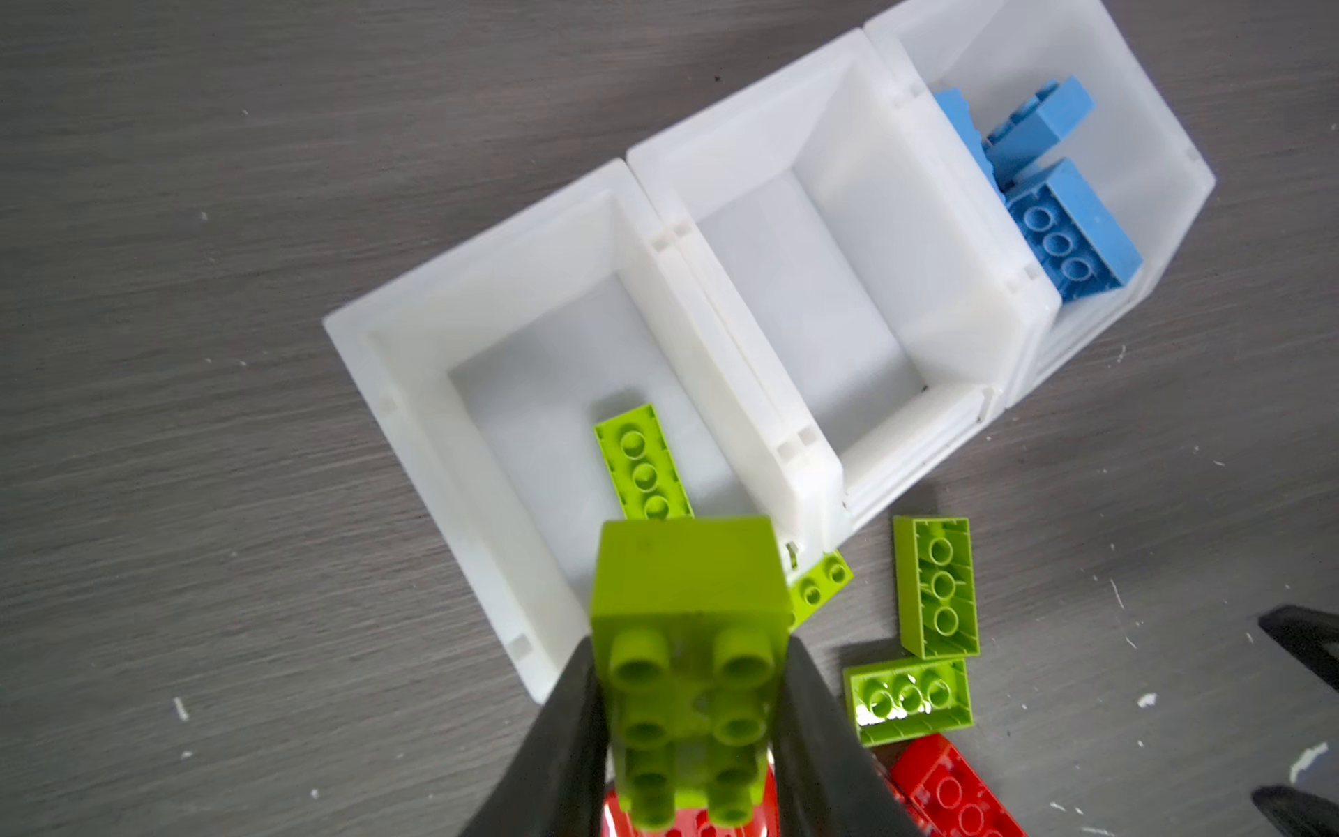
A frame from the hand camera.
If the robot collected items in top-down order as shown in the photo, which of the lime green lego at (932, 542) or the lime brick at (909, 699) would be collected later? The lime brick.
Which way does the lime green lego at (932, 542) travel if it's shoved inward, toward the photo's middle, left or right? Left.
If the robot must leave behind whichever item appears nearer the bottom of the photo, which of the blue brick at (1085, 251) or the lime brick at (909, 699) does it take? The blue brick.
